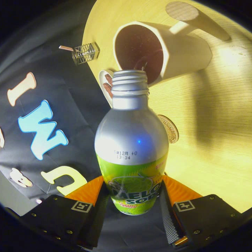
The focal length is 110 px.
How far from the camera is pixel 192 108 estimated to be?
0.199 m

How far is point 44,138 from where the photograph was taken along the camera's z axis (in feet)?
1.979

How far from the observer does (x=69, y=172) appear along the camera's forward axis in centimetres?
64.3

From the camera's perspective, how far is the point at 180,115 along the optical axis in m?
0.238

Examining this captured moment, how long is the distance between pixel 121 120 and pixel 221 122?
184 mm

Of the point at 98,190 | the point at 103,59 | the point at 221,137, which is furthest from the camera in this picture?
the point at 103,59

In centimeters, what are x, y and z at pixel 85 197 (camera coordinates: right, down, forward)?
(-4.0, 7.5, 8.3)

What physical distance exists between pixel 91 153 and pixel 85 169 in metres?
0.136

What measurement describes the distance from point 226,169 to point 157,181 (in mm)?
220

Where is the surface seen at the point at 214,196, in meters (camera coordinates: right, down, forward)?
(0.073, 0.067, 0.055)

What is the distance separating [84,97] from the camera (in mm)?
667

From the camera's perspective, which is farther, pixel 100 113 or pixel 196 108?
pixel 100 113

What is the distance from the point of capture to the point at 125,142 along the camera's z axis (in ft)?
0.245

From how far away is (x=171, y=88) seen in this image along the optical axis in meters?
0.216

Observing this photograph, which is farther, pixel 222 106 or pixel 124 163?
pixel 222 106

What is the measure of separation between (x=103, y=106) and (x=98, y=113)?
58 mm

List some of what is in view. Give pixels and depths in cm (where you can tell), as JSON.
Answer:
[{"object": "white ceramic cup", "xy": [183, 52]}, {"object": "round coaster", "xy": [171, 129], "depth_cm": 28.9}]

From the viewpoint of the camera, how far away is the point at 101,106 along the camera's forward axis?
698 millimetres
